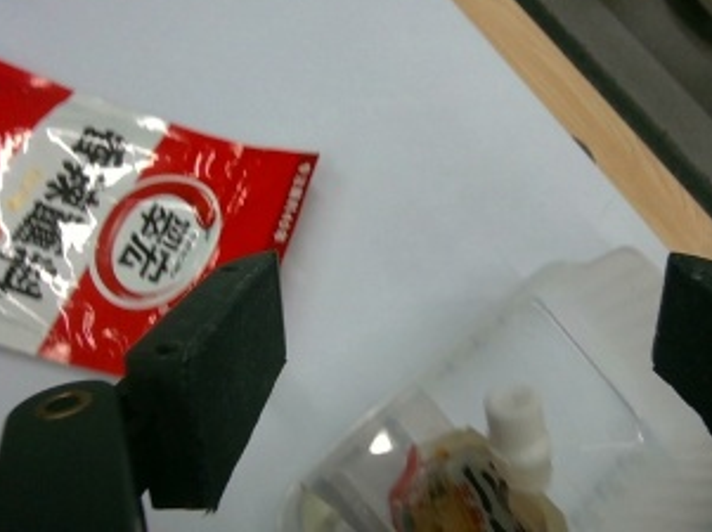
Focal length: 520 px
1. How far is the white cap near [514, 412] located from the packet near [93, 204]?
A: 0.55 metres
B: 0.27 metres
B
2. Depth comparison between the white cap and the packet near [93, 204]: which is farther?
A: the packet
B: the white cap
A
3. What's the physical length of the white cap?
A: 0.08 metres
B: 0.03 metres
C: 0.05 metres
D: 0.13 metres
B
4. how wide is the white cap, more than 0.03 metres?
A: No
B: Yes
A
